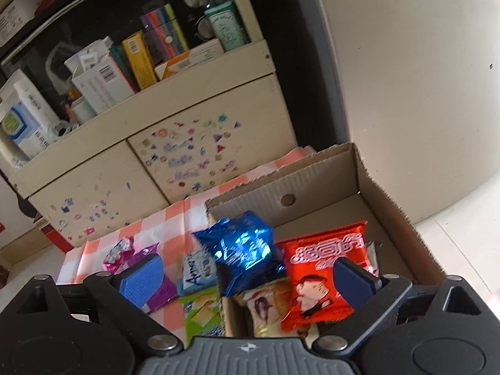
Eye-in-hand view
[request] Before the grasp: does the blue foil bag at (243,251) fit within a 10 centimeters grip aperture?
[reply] yes
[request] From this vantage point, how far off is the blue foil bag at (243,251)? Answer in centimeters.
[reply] about 26.2 centimeters
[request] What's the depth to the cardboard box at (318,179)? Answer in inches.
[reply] about 13.2 inches
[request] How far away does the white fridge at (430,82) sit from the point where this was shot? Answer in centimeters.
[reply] about 36.6 centimeters
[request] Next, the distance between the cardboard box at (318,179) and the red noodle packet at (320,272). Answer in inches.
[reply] about 5.2 inches
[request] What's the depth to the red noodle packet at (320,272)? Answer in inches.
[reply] about 9.3 inches
